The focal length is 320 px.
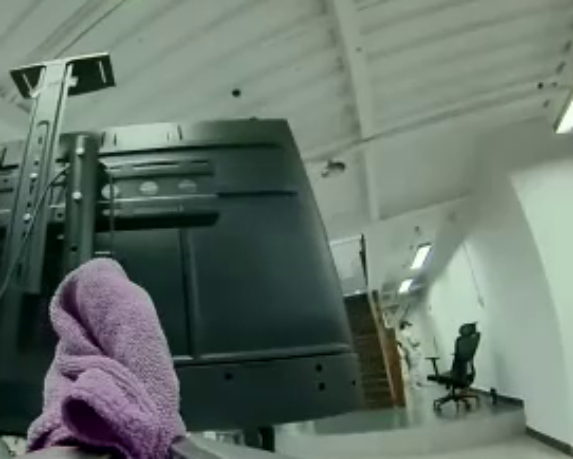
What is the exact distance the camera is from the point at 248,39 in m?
1.851

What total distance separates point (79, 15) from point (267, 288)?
178.3 cm

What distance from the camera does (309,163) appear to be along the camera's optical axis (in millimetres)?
2893

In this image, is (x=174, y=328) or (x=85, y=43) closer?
(x=174, y=328)

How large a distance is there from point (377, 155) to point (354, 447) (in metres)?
3.128

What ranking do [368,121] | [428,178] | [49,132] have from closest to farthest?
[49,132]
[368,121]
[428,178]

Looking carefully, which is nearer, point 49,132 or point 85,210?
point 85,210

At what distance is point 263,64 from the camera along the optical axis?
2046 millimetres

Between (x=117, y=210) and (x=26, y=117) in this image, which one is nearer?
(x=117, y=210)

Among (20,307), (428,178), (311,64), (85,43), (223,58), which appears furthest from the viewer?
(428,178)

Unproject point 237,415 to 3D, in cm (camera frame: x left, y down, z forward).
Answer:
(5.5, 27.2, 42.8)

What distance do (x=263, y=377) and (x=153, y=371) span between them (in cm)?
42.0

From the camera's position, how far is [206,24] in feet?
5.500

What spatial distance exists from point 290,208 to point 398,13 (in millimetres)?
1946

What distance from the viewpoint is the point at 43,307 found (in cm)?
38.2

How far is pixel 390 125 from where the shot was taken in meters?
2.797

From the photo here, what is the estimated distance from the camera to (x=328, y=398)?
0.490 metres

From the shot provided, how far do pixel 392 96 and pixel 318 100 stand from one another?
593 mm

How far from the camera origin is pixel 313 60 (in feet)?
6.986

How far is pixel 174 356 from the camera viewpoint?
0.462 m

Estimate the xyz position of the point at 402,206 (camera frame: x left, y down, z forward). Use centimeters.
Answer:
(-140.7, -28.7, 413.3)

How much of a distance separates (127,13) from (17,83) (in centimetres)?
118.1

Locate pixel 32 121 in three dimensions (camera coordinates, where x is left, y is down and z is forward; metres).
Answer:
(0.482, -0.242, 0.494)
